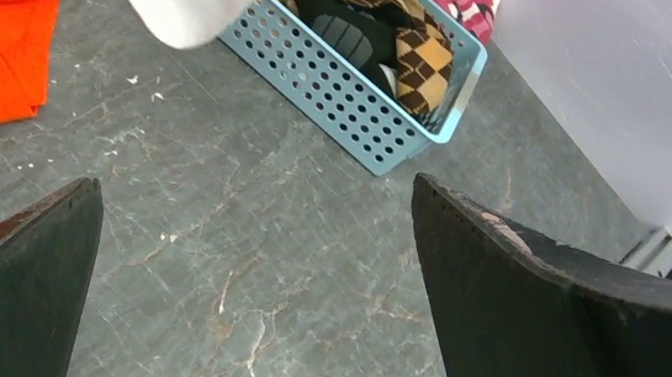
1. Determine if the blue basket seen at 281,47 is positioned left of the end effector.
No
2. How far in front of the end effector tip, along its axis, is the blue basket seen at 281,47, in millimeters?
284 mm
